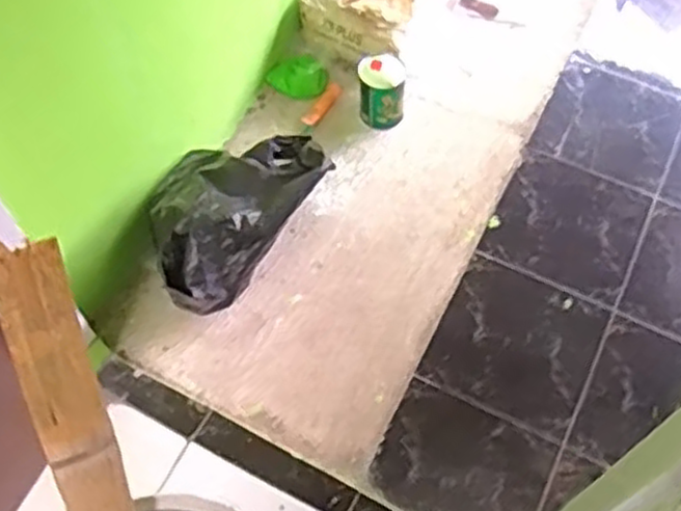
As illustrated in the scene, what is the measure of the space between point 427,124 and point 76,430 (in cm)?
161.0

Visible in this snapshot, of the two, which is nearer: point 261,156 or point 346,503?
point 346,503

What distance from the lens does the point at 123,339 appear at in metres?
1.578

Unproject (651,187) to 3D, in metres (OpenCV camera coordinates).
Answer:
(0.705, -0.154, 1.776)

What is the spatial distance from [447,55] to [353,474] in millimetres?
1031

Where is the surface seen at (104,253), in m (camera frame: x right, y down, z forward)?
(-0.464, -0.003, 1.596)

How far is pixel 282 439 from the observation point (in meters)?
1.453

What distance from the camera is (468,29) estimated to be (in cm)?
198.0

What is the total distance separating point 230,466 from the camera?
1436 mm

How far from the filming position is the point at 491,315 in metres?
1.599

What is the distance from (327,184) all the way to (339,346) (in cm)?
38.4

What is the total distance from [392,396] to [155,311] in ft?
1.646

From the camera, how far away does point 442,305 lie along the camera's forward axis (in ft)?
5.291

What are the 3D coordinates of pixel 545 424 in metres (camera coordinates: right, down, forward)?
(0.384, 0.316, 1.482)

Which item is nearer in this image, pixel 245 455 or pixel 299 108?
pixel 245 455

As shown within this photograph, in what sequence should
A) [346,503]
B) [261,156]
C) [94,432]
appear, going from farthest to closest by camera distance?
[261,156], [346,503], [94,432]

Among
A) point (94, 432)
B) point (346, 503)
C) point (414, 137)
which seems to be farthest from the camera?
point (414, 137)

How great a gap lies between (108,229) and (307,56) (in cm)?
64.4

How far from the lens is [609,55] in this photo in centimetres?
198.8

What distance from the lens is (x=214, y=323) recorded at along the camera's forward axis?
5.284ft

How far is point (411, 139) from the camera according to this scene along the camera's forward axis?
180.4 centimetres

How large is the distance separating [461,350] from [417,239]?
266 millimetres
